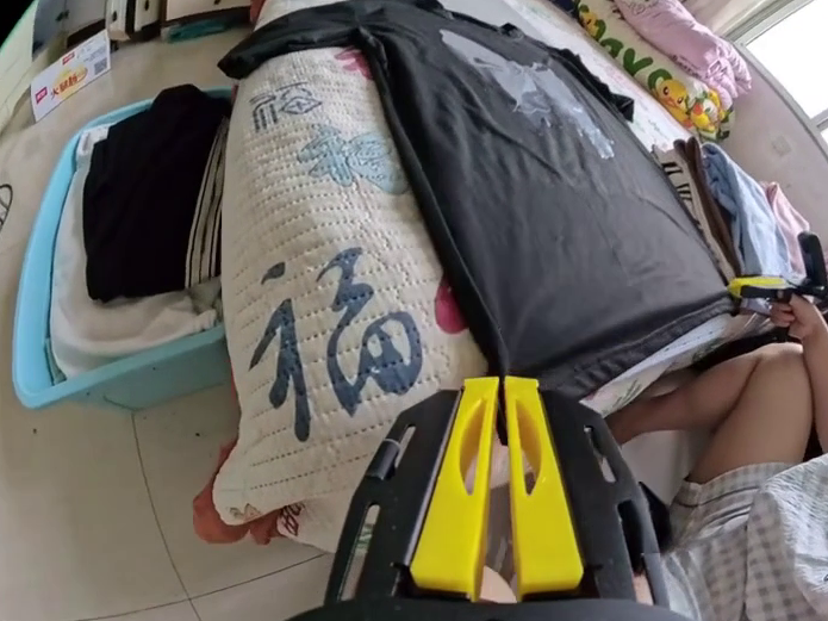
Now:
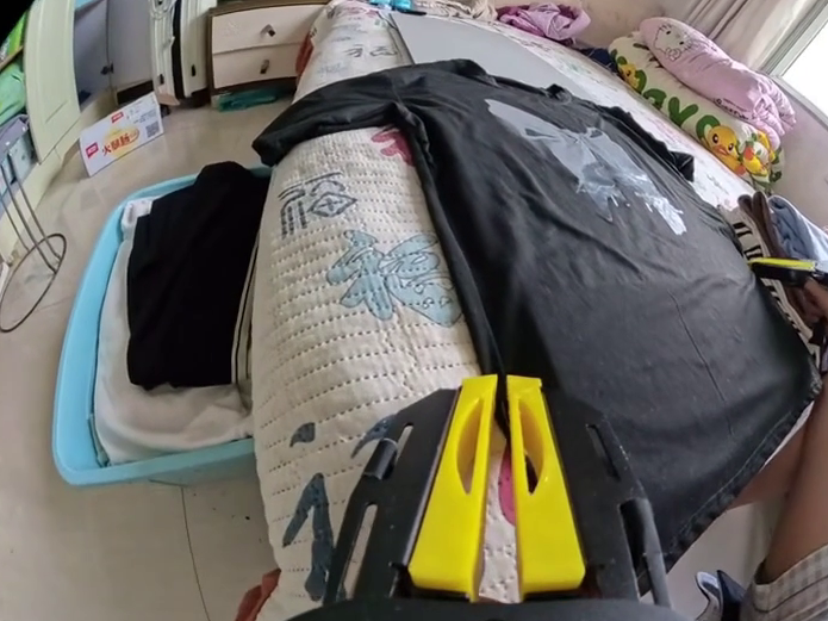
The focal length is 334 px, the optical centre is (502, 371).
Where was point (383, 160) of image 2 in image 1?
[344, 74]
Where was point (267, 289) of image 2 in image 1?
[241, 171]
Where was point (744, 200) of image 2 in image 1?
[679, 144]
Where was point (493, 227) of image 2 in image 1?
[439, 127]
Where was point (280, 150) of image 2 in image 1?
[252, 64]
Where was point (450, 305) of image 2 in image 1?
[400, 180]
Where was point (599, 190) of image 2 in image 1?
[535, 112]
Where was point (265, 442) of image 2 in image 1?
[235, 291]
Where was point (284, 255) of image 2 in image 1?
[257, 144]
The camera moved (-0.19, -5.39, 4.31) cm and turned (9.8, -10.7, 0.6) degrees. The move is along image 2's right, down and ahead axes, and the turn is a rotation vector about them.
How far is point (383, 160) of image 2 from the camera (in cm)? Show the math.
In image 1: (344, 74)
Lens distortion: too large to triangulate
Depth ≈ 23.2 cm
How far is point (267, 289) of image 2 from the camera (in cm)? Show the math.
In image 1: (241, 171)
Lens distortion: too large to triangulate
Depth ≈ 17.2 cm
